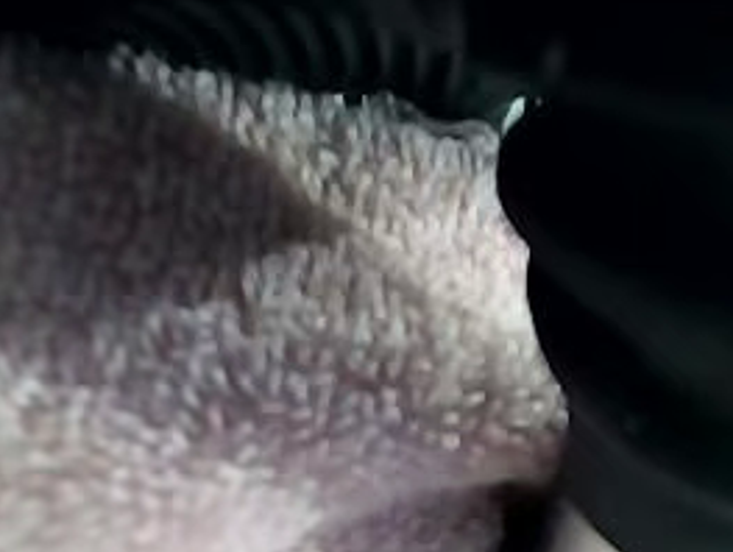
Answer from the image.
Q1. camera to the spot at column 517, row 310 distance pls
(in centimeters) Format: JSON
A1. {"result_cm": 7.9}

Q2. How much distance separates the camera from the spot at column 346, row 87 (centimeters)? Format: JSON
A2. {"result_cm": 8.0}

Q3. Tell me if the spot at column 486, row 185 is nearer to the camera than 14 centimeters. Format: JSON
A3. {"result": true}

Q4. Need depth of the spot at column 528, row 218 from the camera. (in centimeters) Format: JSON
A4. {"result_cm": 7.5}

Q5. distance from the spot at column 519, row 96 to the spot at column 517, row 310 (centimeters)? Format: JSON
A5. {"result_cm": 1.8}

